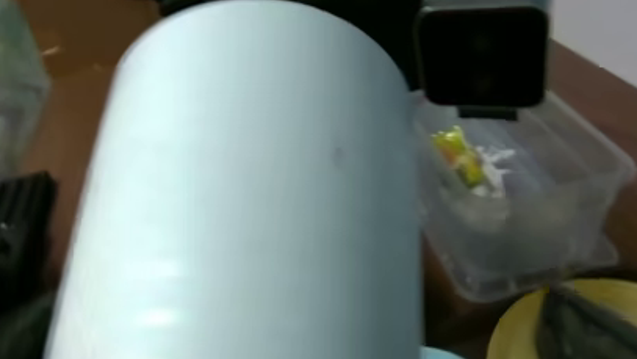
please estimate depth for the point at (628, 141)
Around 0.557 m.
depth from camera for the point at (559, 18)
Around 0.733 m.
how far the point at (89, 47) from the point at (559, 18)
Around 0.747 m.
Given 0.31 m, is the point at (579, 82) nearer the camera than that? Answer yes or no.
No.
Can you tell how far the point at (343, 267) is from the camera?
Around 0.073 m.
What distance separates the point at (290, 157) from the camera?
Around 0.077 m.
